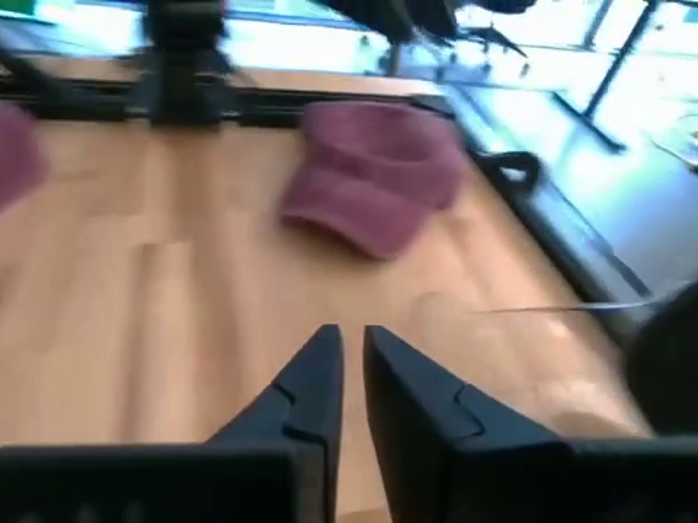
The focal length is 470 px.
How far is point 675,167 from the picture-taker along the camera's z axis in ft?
9.553

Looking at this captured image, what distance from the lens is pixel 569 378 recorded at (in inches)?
15.60

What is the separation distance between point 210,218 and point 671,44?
4.454 meters

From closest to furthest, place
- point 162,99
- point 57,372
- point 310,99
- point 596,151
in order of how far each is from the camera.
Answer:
point 57,372 → point 162,99 → point 310,99 → point 596,151

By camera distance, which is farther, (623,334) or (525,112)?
(525,112)

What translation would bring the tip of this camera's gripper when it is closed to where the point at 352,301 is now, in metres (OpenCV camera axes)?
(0.000, 0.016, 0.303)

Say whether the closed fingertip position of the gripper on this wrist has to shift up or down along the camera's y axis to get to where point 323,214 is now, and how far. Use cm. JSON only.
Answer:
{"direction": "up", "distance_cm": 6.3}

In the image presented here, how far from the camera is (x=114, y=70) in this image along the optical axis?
634mm

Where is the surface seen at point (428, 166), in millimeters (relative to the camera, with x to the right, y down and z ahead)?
(80, -98, 494)

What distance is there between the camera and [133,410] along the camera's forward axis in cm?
30.0

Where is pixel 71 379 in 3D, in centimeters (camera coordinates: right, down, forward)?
(-18.8, 8.1, 30.5)

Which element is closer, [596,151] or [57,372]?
[57,372]

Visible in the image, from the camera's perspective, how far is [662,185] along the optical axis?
2.716 metres

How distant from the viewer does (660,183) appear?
272.8cm

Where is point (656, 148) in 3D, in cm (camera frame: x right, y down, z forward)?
(192.5, -70.9, 309.4)

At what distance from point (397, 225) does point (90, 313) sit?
283 mm

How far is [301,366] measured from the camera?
0.081 m

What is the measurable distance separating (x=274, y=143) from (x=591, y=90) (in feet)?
11.505

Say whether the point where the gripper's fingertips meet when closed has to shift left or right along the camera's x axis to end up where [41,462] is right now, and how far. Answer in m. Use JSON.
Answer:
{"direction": "left", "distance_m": 0.025}

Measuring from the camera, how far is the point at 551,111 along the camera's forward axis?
327.2cm

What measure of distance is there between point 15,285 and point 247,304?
183 mm

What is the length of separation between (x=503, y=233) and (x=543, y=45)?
13.864ft

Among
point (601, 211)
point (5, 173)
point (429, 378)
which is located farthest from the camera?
point (601, 211)

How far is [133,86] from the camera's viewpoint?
592 millimetres

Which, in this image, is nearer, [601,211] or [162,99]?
[162,99]

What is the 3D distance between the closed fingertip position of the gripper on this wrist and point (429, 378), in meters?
0.033

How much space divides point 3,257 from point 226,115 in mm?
299
